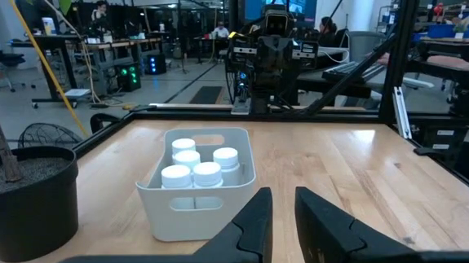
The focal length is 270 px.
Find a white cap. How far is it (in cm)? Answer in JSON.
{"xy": [175, 173], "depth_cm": 34.0}
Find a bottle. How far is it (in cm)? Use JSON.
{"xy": [226, 154], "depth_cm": 37.3}
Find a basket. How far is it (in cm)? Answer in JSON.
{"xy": [179, 225], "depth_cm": 33.4}
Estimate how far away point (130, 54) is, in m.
4.18
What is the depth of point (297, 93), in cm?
112.6
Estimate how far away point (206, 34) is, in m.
4.30
